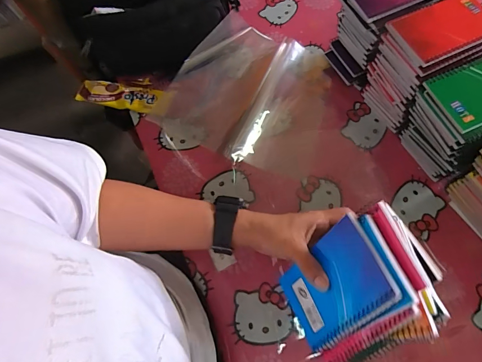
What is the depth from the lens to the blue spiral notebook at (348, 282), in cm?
31.8
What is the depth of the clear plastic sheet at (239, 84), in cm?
56.9
